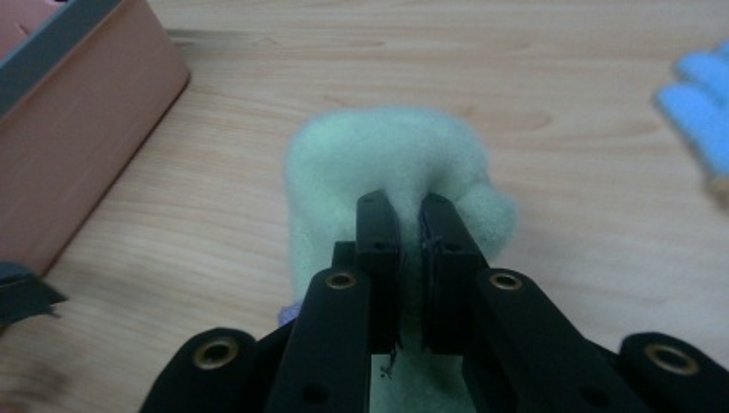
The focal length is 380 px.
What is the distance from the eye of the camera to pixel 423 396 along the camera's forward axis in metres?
0.08

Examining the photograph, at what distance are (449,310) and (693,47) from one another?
246mm

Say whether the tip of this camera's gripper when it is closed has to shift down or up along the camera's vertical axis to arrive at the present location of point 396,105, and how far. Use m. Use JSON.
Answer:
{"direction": "up", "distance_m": 0.069}

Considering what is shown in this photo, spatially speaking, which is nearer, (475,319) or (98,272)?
(475,319)

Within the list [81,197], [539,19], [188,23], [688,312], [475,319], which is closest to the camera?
[475,319]

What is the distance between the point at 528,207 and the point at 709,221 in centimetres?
7.3

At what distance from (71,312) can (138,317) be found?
0.04 meters

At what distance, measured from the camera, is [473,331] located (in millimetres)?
71

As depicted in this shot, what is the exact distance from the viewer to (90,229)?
0.23 metres

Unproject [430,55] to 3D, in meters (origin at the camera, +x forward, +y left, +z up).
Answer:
(0.254, -0.046, 0.102)

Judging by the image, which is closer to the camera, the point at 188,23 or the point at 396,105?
the point at 396,105

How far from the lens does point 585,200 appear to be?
0.18 m

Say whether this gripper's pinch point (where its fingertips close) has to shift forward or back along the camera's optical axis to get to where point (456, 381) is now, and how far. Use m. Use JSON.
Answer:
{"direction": "back", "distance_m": 0.031}

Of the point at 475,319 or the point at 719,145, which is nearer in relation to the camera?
the point at 475,319

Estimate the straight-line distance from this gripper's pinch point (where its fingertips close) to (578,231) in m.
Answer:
0.11

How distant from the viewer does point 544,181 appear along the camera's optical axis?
18.7cm

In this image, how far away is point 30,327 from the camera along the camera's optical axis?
204 mm

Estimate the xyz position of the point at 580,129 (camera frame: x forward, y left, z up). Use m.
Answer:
(0.198, -0.115, 0.041)

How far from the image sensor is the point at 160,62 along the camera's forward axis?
0.871 ft

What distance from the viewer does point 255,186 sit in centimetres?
22.3

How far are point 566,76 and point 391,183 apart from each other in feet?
0.59

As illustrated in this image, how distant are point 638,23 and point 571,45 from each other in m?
0.04

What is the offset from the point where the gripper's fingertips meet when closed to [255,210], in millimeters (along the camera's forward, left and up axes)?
(102, 71, 4)

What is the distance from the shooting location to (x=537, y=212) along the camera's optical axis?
0.18m

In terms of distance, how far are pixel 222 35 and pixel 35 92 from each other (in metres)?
0.16

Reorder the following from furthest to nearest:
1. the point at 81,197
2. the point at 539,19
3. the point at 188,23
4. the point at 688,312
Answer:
the point at 188,23
the point at 539,19
the point at 81,197
the point at 688,312

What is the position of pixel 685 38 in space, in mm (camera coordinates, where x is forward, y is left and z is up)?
(216, -187, 97)
